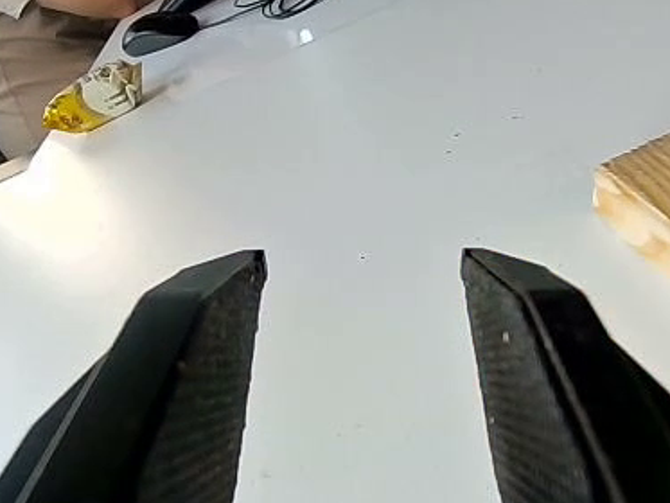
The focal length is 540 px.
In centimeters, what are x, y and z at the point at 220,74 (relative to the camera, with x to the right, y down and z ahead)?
(-12.5, -19.2, 58.4)

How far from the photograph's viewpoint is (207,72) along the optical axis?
0.600m

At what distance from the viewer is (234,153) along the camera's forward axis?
1.422 ft

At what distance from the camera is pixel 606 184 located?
21.8cm

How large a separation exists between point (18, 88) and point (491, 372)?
3.540 ft

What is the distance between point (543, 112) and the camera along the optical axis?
0.312 meters

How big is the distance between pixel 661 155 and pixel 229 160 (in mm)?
307

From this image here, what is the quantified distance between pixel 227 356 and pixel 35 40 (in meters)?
1.061

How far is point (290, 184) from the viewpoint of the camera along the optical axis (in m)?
0.367

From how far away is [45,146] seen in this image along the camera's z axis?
0.630 metres

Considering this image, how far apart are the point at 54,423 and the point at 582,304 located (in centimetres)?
6.4

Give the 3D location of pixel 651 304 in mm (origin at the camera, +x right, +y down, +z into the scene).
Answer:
(116, 19, 200)

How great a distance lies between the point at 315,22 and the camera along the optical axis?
58.4cm

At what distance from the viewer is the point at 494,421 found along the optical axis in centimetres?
8.6

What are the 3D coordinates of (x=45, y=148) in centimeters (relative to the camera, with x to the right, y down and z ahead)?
(-33.3, -12.0, 63.1)

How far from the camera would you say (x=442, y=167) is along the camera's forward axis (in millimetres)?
311
